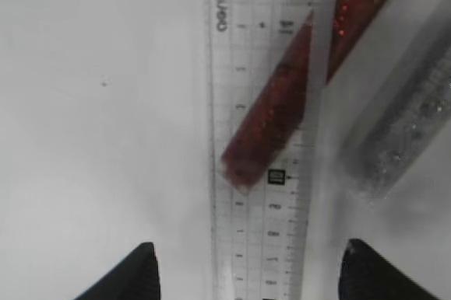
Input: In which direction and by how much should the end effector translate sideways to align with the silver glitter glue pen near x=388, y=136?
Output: right: 3.8 centimetres
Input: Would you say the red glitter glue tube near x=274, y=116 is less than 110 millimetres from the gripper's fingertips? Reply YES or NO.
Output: YES
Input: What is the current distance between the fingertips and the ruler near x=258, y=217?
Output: 1.3 centimetres
